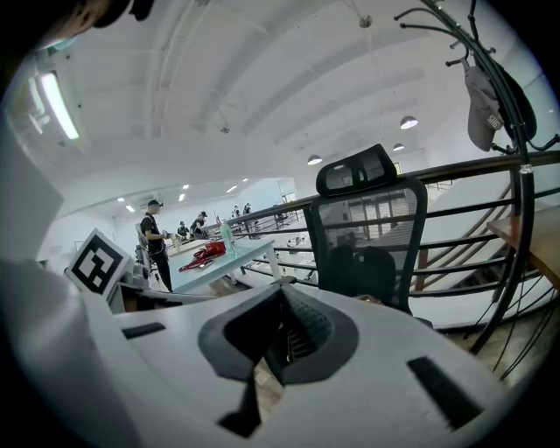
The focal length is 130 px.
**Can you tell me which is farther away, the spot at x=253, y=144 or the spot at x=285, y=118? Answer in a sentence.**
Comparing the spot at x=253, y=144 with the spot at x=285, y=118, the object at greater depth is the spot at x=253, y=144.

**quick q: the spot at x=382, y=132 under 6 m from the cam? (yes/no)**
yes

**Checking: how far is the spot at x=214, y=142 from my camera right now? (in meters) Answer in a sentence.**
The estimated depth of the spot at x=214, y=142 from the camera is 3.19 m.

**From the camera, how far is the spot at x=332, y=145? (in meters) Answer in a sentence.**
The spot at x=332, y=145 has a depth from the camera of 4.19 m.

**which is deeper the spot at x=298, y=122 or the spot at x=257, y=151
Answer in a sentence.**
In this photo, of the spot at x=298, y=122 and the spot at x=257, y=151, the more distant one is the spot at x=257, y=151.

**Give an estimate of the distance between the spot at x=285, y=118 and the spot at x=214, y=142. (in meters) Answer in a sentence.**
The direct distance between the spot at x=285, y=118 and the spot at x=214, y=142 works out to 2.13 m.

